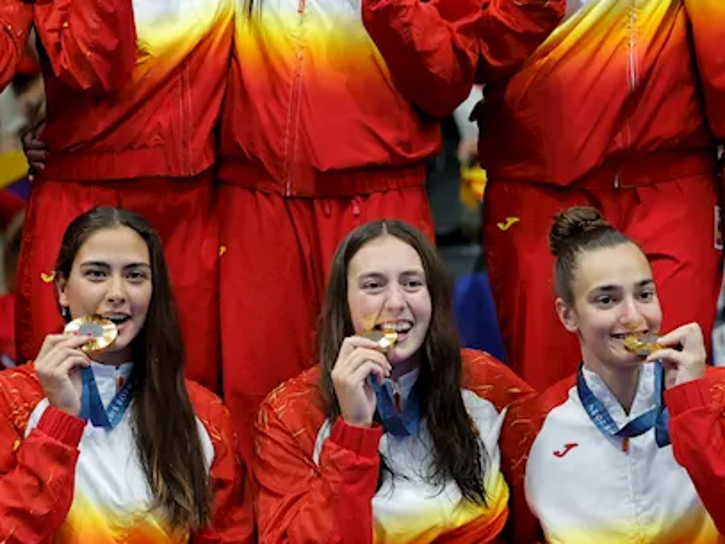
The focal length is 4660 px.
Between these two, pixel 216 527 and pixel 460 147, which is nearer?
pixel 216 527

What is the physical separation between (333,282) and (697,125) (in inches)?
42.2

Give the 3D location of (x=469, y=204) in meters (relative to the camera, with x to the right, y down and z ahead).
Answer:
(0.34, -0.21, 14.75)

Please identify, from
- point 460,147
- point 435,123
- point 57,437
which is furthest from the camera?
point 460,147

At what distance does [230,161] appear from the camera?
33.3 feet

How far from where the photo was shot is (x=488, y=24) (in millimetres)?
9916

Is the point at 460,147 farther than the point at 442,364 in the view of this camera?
Yes

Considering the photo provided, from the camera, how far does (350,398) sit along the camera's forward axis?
8753 mm

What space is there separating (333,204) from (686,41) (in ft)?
2.74

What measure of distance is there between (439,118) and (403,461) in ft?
4.01

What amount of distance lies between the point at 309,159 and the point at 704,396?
4.90 feet

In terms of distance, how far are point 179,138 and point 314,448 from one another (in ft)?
3.52

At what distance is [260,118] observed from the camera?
10001 millimetres

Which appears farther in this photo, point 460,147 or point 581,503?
point 460,147

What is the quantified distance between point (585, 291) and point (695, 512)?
0.48 metres

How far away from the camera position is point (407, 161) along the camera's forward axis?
1004 centimetres

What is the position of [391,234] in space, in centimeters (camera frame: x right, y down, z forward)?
(6, -7, 925)

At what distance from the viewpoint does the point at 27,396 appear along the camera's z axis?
917 centimetres

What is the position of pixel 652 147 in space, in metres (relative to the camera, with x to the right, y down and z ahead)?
(0.62, -0.27, 9.97)

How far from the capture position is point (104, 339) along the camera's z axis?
29.0 feet

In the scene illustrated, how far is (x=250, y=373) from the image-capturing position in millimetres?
9931

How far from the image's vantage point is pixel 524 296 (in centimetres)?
997

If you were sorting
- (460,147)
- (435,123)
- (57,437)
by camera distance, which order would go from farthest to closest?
1. (460,147)
2. (435,123)
3. (57,437)
